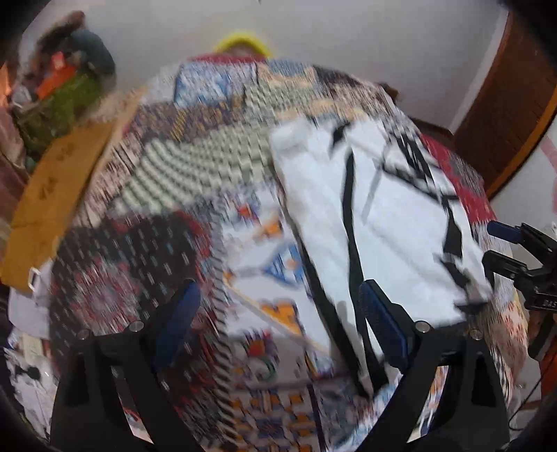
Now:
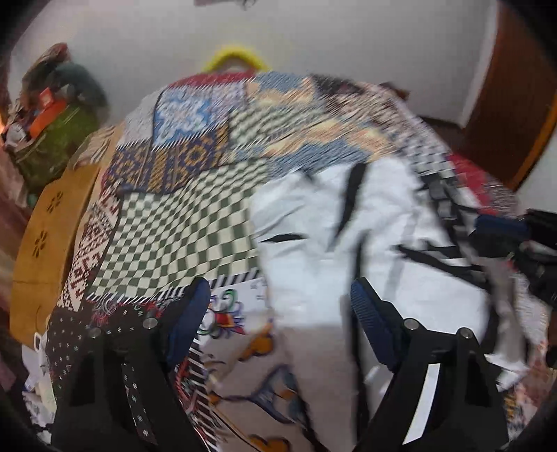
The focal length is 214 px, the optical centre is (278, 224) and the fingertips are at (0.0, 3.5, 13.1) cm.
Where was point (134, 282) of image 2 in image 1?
[160, 203]
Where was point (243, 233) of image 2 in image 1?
[260, 161]
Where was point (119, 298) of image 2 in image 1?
[145, 214]
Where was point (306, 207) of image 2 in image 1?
[310, 137]
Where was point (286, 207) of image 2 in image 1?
[297, 134]
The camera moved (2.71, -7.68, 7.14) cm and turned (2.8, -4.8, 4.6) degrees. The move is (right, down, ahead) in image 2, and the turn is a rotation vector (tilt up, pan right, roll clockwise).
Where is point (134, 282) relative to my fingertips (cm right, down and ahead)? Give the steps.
Same point in image 1: (160, 203)
Lens distortion: too large to triangulate
Estimated depth: about 20.8 cm
Right of the camera: about -17.4 cm
Down from the camera: about 7.0 cm
From the fingertips = (right, down, depth) - fingertips = (-17.4, 7.0, 20.8) - (0.0, 3.5, 13.1) = (-17.4, 3.5, 7.7) cm
Would closing now pinch that exact spot? no
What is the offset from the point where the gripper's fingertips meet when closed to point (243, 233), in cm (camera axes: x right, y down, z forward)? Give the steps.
Same point in image 1: (260, 161)
Lens distortion: small
Without the rotation = (260, 161) rotated by (-2.8, 4.8, -4.6) degrees = (274, 173)
Parallax in y = 173 - 233 = -60 px
Pixels from centre = 173 - 224 = -51 px
Depth = (focal length * move down - pixels from centre * move ahead) / parallax = (214 * (-7.68) - (-51) * 7.14) / (-60) = (-1643.52 - (-364.14)) / (-60) = -1279.38 / (-60) = 21.3 cm
Right of the camera = (x - centre x) * depth / focal length = (243 - 278) * 21.3 / 214 = -3.5 cm
Down from the camera = (y - centre y) * depth / focal length = (233 - 224) * 21.3 / 214 = 0.9 cm
From the fingertips = (right, down, depth) - fingertips = (-3.5, 0.9, 21.3) - (0.0, 3.5, 13.1) = (-3.5, -2.6, 8.2) cm
Would closing now pinch that exact spot? no
